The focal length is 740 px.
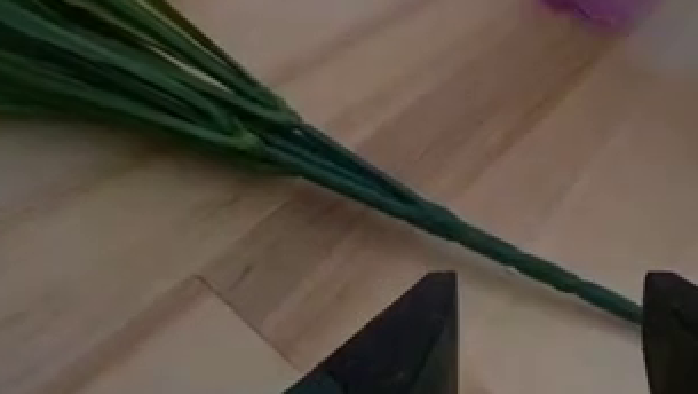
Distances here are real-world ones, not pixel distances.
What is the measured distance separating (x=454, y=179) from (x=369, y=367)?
0.388 ft

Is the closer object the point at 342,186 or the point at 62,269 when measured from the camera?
the point at 62,269

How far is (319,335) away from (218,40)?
0.257ft

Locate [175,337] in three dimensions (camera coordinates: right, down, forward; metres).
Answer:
(-0.031, 0.026, 0.144)

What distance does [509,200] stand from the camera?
0.190 m

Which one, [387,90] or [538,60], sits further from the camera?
[538,60]

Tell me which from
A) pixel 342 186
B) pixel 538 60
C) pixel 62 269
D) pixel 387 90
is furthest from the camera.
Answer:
pixel 538 60

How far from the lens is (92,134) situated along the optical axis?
16.2 centimetres

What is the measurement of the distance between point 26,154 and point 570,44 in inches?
6.46

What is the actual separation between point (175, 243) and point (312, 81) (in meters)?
0.058

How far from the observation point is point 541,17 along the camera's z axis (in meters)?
0.242

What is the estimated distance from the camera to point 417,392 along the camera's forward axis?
0.075 m

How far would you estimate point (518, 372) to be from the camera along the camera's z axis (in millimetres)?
163

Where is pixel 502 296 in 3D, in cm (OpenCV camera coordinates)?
(3.7, 2.4, 17.3)

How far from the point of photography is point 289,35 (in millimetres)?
196

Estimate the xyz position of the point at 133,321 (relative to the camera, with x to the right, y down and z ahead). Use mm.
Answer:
(-38, 22, 144)

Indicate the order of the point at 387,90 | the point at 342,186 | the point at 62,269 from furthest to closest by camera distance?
the point at 387,90, the point at 342,186, the point at 62,269

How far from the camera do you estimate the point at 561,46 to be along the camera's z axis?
0.775ft

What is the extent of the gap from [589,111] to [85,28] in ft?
0.467

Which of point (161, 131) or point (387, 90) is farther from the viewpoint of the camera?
point (387, 90)

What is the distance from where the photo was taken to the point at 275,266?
159 millimetres

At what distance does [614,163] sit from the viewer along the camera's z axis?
21.3 cm
